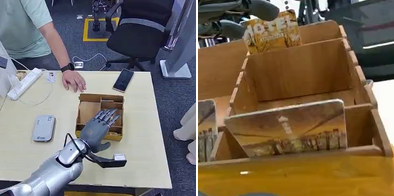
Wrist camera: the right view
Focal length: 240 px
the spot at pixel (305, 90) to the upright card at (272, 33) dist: 70 mm
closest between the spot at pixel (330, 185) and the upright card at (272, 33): The spot at pixel (330, 185)
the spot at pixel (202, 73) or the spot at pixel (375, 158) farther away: The spot at pixel (202, 73)
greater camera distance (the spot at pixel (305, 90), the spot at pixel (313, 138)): The spot at pixel (305, 90)
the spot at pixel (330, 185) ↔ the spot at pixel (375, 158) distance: 29 mm
